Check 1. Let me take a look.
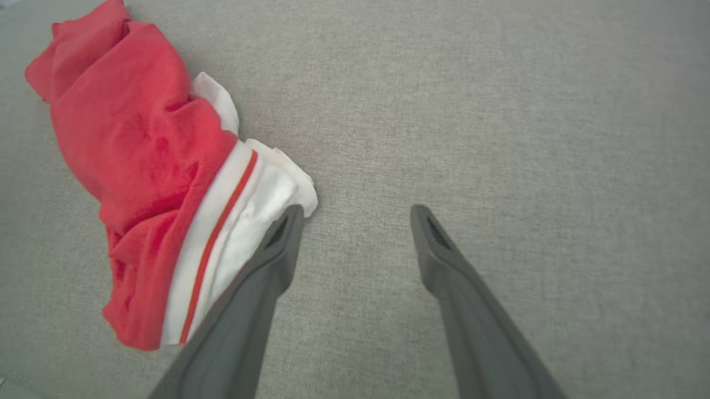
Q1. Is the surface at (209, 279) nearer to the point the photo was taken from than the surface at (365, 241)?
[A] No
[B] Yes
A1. [B]

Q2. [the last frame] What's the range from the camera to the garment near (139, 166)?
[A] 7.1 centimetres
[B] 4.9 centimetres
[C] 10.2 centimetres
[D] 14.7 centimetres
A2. [D]

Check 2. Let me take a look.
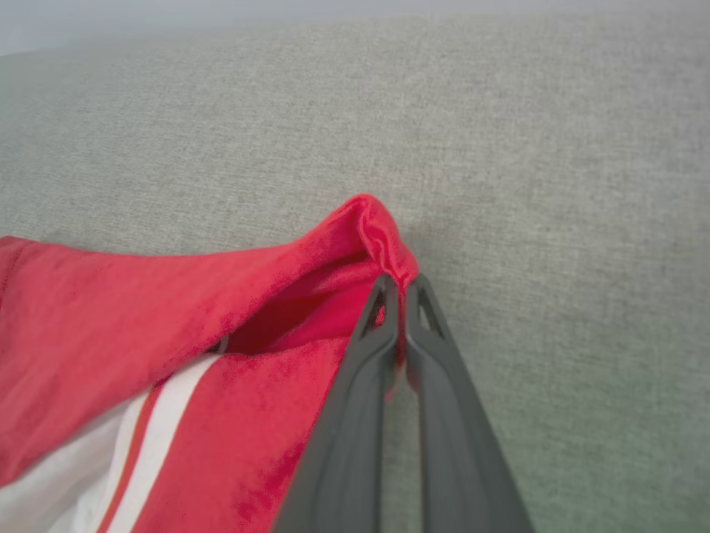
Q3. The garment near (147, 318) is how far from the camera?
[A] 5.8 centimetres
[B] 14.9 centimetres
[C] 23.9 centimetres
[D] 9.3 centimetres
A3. [B]

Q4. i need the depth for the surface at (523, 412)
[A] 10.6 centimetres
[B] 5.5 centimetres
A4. [A]

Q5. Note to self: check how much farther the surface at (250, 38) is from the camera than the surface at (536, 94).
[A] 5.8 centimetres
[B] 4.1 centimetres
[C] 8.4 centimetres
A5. [C]

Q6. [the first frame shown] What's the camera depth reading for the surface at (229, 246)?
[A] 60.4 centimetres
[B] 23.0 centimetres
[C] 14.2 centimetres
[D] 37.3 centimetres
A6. [C]

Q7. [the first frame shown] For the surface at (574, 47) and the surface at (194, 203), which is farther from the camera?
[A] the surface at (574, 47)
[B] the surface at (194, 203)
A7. [A]

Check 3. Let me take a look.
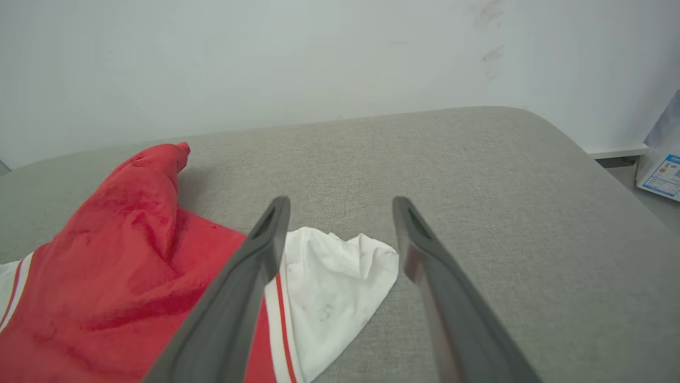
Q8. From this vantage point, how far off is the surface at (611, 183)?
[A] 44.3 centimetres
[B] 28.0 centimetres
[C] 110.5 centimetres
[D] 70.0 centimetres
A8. [B]

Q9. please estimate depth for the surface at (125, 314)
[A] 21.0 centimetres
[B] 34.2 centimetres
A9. [A]

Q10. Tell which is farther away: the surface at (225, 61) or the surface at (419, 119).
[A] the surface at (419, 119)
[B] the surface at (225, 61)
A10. [B]

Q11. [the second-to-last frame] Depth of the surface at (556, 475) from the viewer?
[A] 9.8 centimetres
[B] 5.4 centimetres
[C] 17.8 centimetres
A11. [A]

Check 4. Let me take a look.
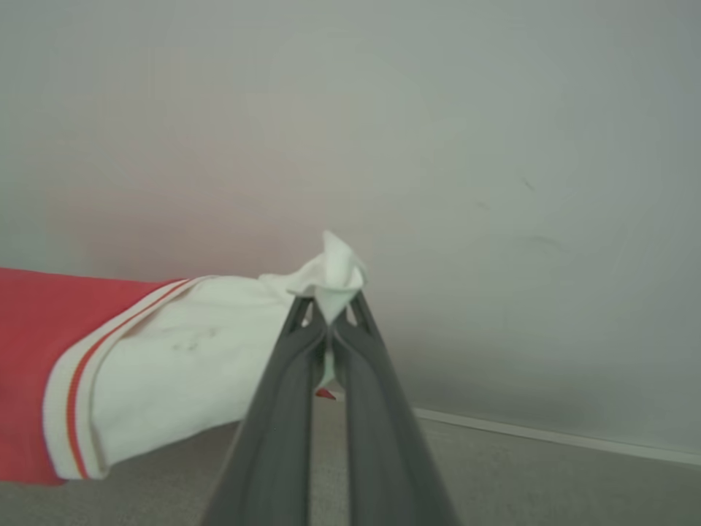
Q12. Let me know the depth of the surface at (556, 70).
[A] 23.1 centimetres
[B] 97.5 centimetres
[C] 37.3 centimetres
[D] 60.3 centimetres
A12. [A]

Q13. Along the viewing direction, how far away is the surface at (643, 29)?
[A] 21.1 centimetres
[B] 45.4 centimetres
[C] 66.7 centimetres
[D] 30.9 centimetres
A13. [A]

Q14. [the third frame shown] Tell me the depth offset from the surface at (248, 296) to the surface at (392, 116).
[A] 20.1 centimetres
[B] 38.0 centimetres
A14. [B]

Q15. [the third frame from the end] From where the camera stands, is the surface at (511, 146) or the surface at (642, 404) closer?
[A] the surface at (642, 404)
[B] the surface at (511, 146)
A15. [A]

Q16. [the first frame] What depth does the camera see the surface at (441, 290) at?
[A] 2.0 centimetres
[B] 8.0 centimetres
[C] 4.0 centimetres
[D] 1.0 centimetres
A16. [B]

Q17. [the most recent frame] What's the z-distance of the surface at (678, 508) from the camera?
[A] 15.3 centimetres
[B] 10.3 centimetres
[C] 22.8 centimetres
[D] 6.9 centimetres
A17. [C]

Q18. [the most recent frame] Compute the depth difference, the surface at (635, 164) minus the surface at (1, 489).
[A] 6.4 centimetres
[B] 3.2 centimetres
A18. [A]

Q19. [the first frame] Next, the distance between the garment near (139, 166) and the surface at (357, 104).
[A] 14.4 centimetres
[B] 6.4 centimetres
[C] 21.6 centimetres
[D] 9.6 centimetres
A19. [A]

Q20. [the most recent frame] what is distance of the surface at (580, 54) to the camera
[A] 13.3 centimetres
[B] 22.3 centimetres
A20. [B]

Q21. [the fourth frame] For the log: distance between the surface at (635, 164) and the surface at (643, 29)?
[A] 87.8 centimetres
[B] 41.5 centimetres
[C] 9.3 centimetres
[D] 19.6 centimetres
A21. [C]

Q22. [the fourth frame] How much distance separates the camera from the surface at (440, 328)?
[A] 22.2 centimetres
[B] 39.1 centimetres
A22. [B]

